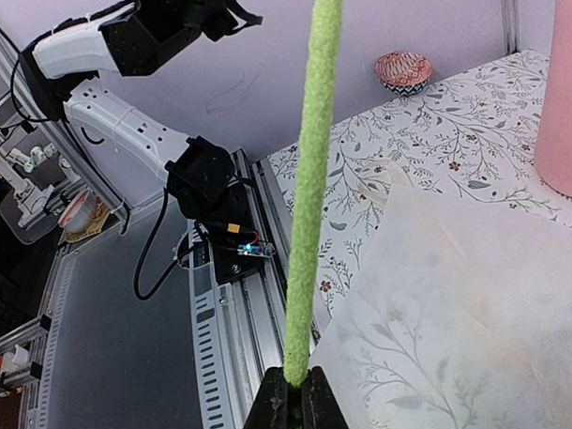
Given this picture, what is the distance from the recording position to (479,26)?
0.568 metres

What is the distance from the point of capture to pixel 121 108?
1.208 feet

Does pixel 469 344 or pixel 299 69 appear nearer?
pixel 469 344

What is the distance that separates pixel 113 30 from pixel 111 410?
0.457 meters

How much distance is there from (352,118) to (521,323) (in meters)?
0.460

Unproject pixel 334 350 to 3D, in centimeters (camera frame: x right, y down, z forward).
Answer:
(4.9, 14.0, 30.6)

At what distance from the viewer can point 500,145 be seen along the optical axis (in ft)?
1.320

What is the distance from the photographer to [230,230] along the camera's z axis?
0.412m

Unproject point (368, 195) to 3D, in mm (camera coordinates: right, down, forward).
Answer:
(116, -26, 436)

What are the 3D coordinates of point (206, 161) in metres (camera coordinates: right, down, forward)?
(-0.100, -0.066, 0.392)

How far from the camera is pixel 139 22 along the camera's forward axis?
195 mm

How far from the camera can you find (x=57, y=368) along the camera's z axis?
42.7cm

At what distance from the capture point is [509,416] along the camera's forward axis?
193mm

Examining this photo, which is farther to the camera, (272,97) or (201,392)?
(272,97)

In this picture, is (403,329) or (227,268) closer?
(403,329)

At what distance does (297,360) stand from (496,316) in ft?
0.927

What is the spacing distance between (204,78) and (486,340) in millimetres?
586

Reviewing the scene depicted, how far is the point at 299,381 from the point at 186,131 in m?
0.596

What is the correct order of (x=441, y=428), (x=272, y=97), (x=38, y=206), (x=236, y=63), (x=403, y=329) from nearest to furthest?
(x=441, y=428) < (x=403, y=329) < (x=236, y=63) < (x=272, y=97) < (x=38, y=206)

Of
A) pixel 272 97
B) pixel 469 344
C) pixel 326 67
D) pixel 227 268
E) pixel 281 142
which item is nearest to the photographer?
pixel 326 67

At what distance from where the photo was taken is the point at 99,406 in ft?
1.149

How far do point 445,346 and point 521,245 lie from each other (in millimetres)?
150

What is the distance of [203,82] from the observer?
54.7 centimetres
